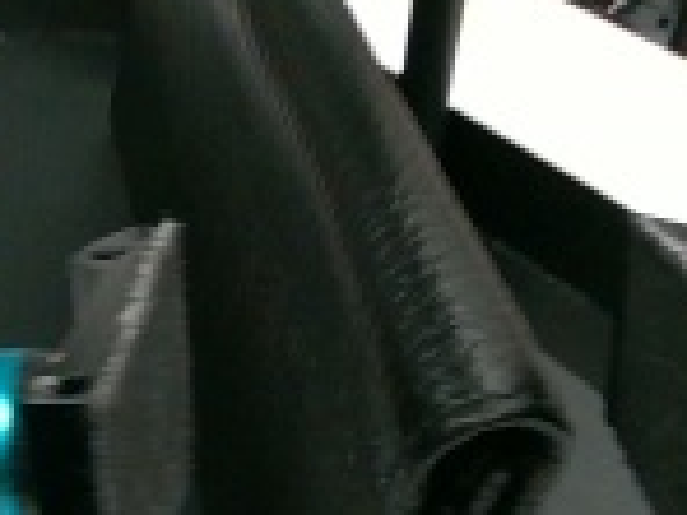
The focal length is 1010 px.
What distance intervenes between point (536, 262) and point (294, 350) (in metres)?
0.121

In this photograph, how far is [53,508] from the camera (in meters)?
0.078

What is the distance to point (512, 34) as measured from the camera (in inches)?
14.32

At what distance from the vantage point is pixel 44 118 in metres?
0.282

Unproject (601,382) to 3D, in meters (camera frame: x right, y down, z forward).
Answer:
(0.057, 0.028, 0.222)

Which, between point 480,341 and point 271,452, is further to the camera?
point 271,452

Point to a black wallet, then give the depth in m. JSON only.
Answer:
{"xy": [317, 308], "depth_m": 0.127}

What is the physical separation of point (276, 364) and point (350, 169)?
35 mm

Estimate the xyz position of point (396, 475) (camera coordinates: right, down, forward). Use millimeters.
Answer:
(5, 22, 100)

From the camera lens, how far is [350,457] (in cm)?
11.7

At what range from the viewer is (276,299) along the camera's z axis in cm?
14.5

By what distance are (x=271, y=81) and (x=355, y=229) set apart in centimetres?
3.7

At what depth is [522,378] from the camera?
9.7cm

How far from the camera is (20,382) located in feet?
0.265

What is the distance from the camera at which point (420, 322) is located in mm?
104

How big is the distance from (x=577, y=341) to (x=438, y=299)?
13.4 centimetres

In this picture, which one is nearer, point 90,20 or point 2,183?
point 2,183

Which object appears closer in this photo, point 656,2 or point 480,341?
point 480,341
